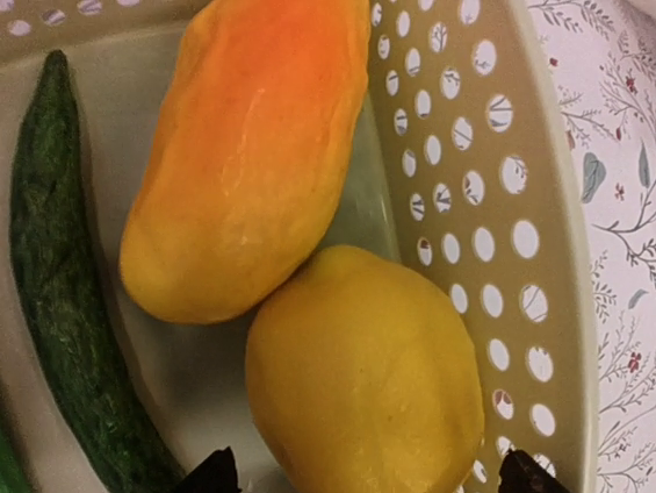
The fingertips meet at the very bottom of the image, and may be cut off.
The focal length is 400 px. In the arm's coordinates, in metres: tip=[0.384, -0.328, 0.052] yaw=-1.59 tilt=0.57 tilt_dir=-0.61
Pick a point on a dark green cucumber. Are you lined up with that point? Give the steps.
Dark green cucumber: at (55, 266)
Where the gripper would land: (369, 473)
Error right in the image ≈ -0.086 m
Error up in the image ≈ 0.053 m
Image right, in the arm's axes = (cos(yaw), sin(yaw)) = (cos(-1.59), sin(-1.59)) = (-0.019, -1.000)
Image up, in the arm's axes = (-sin(yaw), cos(yaw)) = (1.000, -0.019)
Move = error right × image right + error up × image up = -0.086 × (-0.019, -1.000) + 0.053 × (1.000, -0.019) = (0.055, 0.085) m
Target = tip + move = (0.384, -0.328) + (0.055, 0.085) = (0.439, -0.243) m
Length of the move = √(0.055² + 0.085²) = 0.101 m
Lined up (within 0.02 m)? 0.101 ≥ 0.02, so no
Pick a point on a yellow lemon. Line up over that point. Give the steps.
Yellow lemon: at (365, 394)
Where the gripper would land: (369, 473)
Error right in the image ≈ -0.003 m
Error up in the image ≈ 0.024 m
Image right, in the arm's axes = (cos(yaw), sin(yaw)) = (cos(-1.59), sin(-1.59)) = (-0.019, -1.000)
Image up, in the arm's axes = (-sin(yaw), cos(yaw)) = (1.000, -0.019)
Move = error right × image right + error up × image up = -0.003 × (-0.019, -1.000) + 0.024 × (1.000, -0.019) = (0.024, 0.003) m
Target = tip + move = (0.384, -0.328) + (0.024, 0.003) = (0.408, -0.325) m
Length of the move = √(0.024² + 0.003²) = 0.024 m
Lined up before the move (within 0.02 m)? 0.024 ≥ 0.02, so no
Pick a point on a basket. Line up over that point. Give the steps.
Basket: at (462, 191)
Where the gripper would land: (369, 473)
Error right in the image ≈ 0.027 m
Error up in the image ≈ 0.074 m
Image right, in the arm's axes = (cos(yaw), sin(yaw)) = (cos(-1.59), sin(-1.59)) = (-0.019, -1.000)
Image up, in the arm's axes = (-sin(yaw), cos(yaw)) = (1.000, -0.019)
Move = error right × image right + error up × image up = 0.027 × (-0.019, -1.000) + 0.074 × (1.000, -0.019) = (0.073, -0.028) m
Target = tip + move = (0.384, -0.328) + (0.073, -0.028) = (0.457, -0.356) m
Length of the move = √(0.073² + (-0.028)²) = 0.078 m
Lined up before the move (within 0.02 m)? 0.078 ≥ 0.02, so no
